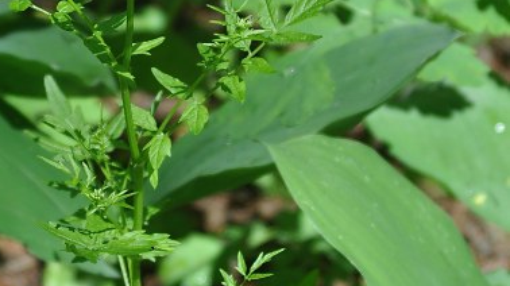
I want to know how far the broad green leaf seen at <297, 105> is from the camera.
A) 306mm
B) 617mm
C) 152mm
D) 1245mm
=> B
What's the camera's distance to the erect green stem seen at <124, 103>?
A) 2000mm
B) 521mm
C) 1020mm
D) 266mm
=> B
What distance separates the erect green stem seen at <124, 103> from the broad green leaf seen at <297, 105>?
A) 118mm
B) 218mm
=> A
